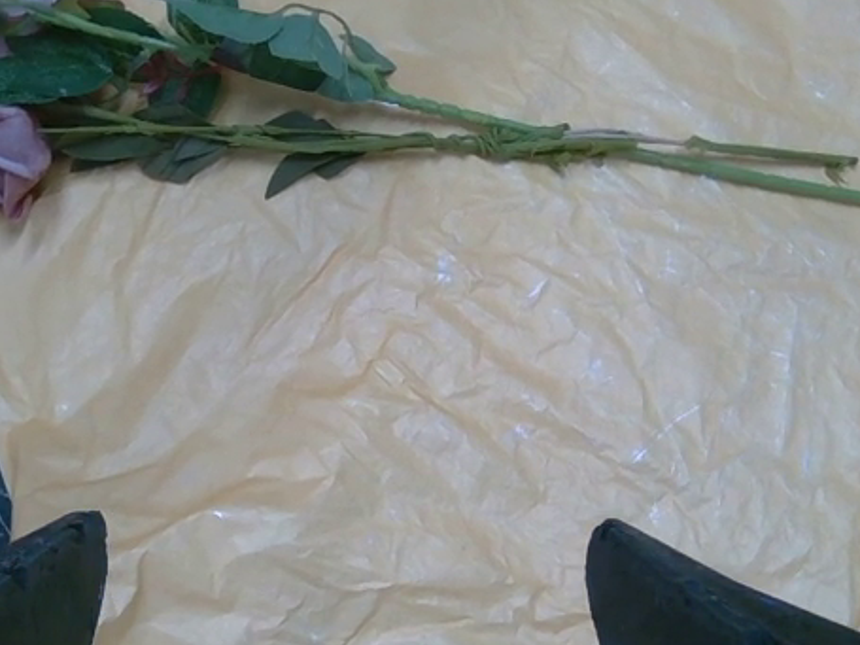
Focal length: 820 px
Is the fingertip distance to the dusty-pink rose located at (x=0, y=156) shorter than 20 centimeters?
no

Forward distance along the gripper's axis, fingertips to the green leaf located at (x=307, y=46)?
24.4 centimeters

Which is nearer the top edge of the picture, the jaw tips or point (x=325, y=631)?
the jaw tips

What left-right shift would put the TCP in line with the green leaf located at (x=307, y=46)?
left: 1.7 centimeters

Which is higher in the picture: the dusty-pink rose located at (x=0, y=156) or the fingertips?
the dusty-pink rose located at (x=0, y=156)

